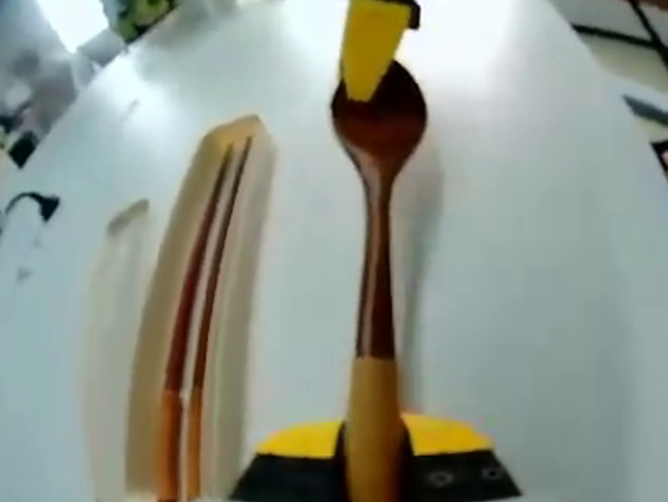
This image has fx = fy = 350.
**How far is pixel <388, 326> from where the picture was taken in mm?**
123mm

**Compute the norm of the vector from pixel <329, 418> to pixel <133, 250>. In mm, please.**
185mm

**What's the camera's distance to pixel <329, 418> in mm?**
124mm

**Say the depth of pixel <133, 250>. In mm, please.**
221mm

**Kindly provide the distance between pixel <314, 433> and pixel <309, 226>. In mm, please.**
110mm

